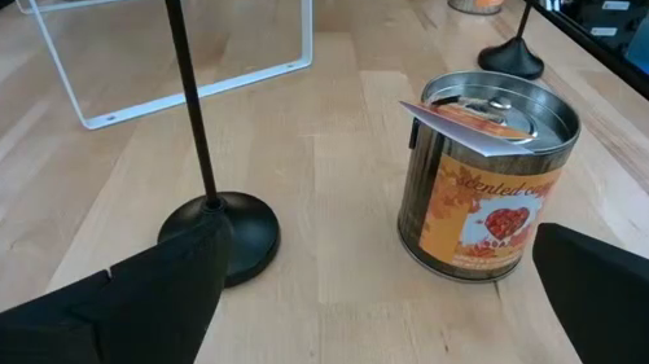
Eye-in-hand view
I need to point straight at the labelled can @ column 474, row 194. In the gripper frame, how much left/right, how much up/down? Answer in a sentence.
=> It's 5.1 centimetres to the right and 2.3 centimetres down in the gripper's frame.
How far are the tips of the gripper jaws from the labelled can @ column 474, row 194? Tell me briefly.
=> Looks like 9.8 centimetres.
